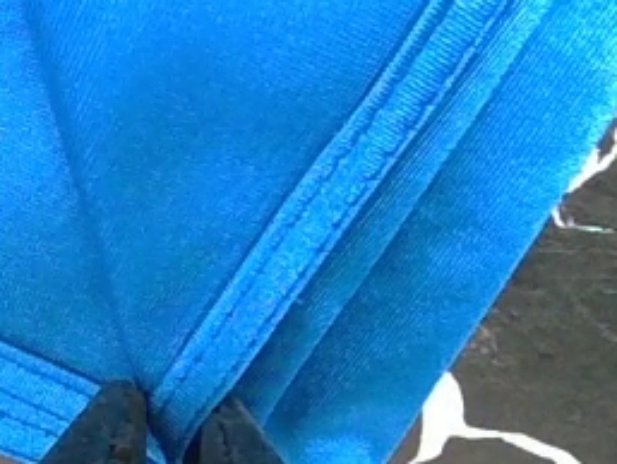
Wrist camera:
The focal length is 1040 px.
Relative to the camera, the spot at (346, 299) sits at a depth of 143mm.
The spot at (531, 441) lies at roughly 162mm from the camera.
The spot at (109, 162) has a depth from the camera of 134mm.
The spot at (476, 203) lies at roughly 141mm from the camera.
